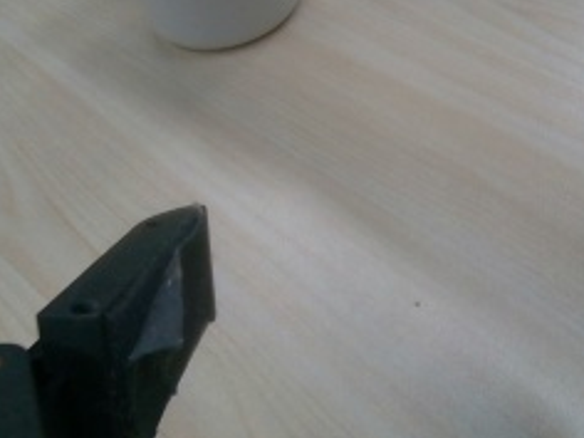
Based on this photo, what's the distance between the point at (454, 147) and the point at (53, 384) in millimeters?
144 millimetres
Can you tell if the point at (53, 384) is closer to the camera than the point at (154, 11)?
yes
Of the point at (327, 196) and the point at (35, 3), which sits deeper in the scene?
the point at (35, 3)
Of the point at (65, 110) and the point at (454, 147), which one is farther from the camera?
the point at (65, 110)
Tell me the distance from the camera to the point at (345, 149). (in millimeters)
188 millimetres
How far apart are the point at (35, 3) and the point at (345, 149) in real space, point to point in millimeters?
191 millimetres
